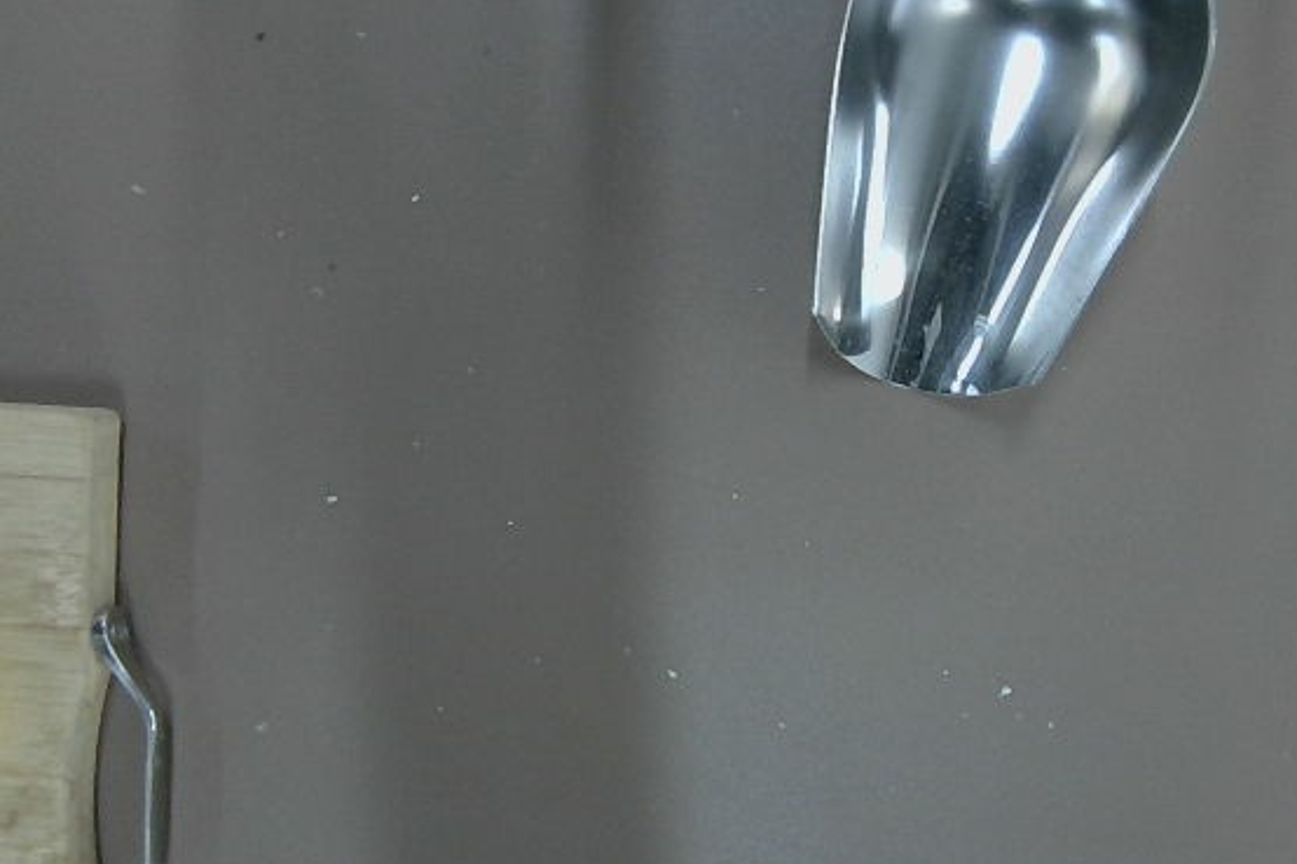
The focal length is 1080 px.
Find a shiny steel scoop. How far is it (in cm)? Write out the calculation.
Location: (1026, 33)
Endpoints: (840, 75), (1167, 157)
Size in pixels = sqrt((1167 - 840)^2 + (157 - 75)^2) = 337 px
True size ≈ 9.1 cm
Distance from the camera = focal length * true size / size in pixels = 1080 * 9.1 / 337 = 29.2 cm
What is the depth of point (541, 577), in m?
0.334
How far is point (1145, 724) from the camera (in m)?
0.332
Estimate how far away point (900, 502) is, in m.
0.331
